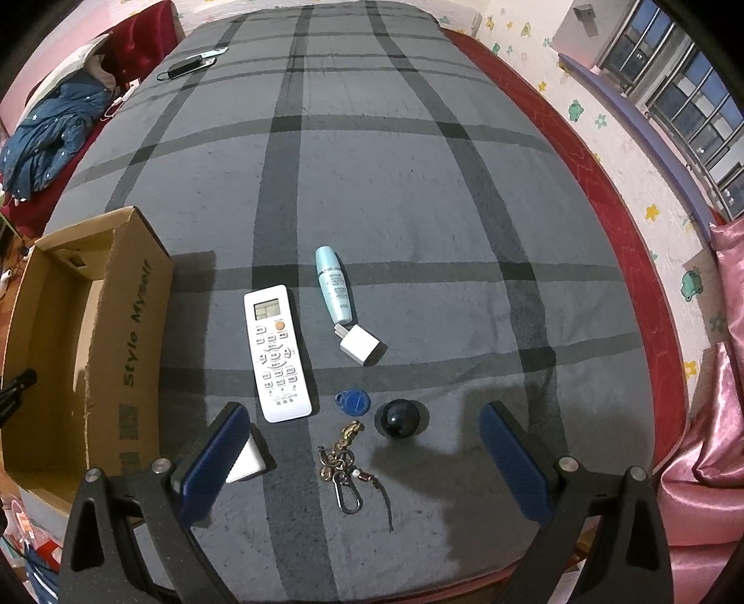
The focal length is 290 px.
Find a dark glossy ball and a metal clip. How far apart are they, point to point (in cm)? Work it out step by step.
Dark glossy ball: at (399, 418), depth ≈ 24.3 cm
Metal clip: at (342, 479), depth ≈ 24.3 cm
Gap in the image plane ≈ 8.2 cm
Depth gap = 24.3 - 24.3 = 0.0 cm
Distance = √(gap in the image plane² + depth gap²) = √(8.2² + 0.0²) = 8.2 cm
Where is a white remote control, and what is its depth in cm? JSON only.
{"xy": [280, 378], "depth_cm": 25.5}
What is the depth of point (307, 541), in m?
0.211
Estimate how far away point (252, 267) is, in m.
0.301
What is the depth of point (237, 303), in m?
0.286
